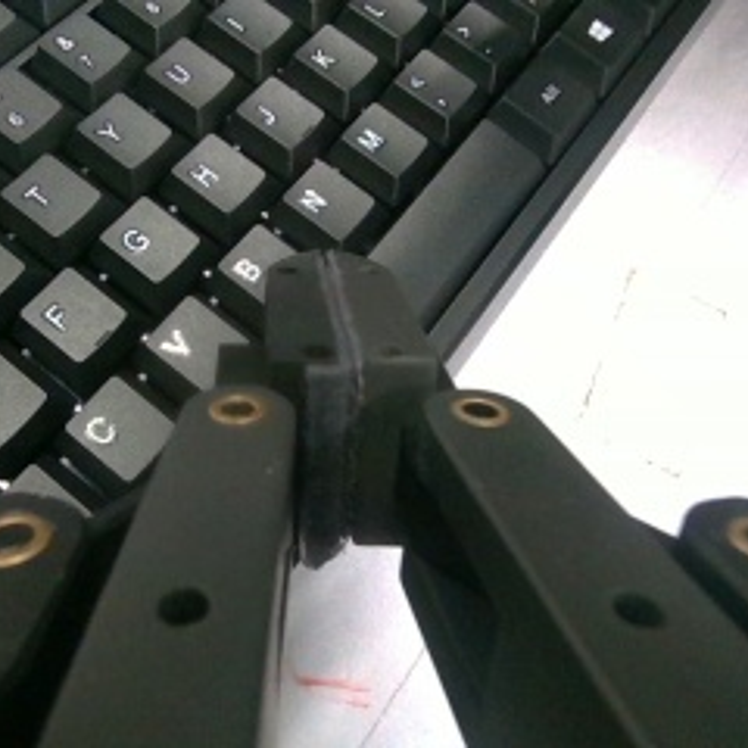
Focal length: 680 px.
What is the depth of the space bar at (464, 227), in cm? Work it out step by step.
Physical size ≈ 1.6 cm
Endpoints: (422, 193), (488, 246)
Size in the image = √((488 - 422)² + (246 - 193)²) = 85 px
Depth = focal length · physical size / size in the image = 680 · 1.6 / 85 = 12.8 cm
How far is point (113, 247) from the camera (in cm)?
11.8
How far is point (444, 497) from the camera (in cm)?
6.7
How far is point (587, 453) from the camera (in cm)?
13.5
